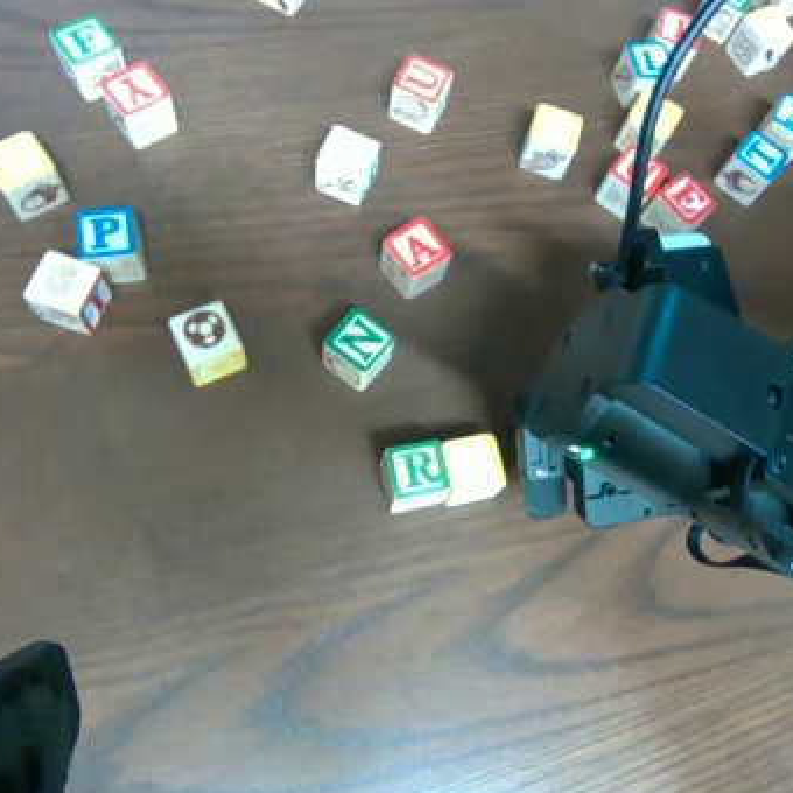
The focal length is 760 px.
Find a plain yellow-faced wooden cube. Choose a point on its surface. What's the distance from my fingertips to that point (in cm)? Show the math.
Where the fingertips would meet: at (429, 689), depth ~ 9.5 cm
Plain yellow-faced wooden cube: at (476, 469), depth ~ 40.0 cm
Ahead = object depth - fingertip depth = 40.0 - 9.5 = 30.5 cm
Right of the fingertips ~ 2.2 cm
Down from the fingertips ~ -0.8 cm
Total distance = sqrt(ahead**2 + right**2 + down**2) = sqrt(30.5**2 + 2.2**2 + (-0.8)**2) = 30.6 cm
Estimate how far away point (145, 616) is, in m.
0.378
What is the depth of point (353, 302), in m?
0.449
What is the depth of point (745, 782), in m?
0.406
